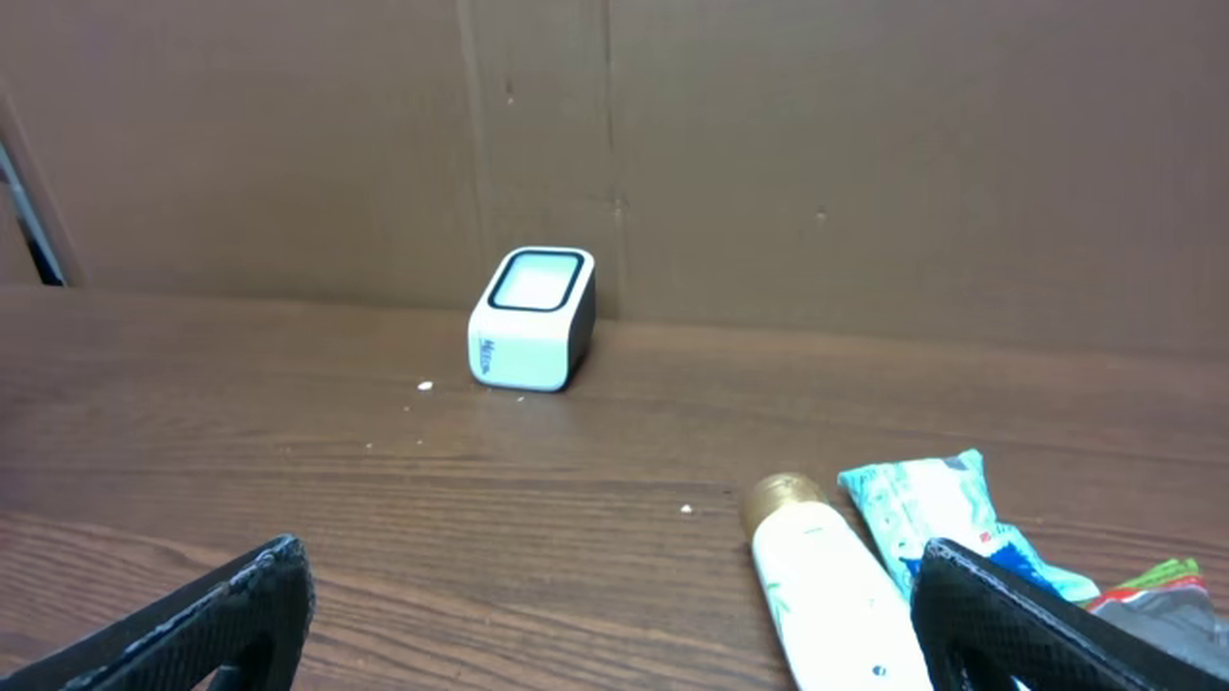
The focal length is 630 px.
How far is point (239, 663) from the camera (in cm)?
8.0
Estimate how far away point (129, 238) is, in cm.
81.1
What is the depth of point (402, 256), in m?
0.705
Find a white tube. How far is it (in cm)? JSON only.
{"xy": [838, 607], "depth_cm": 25.9}
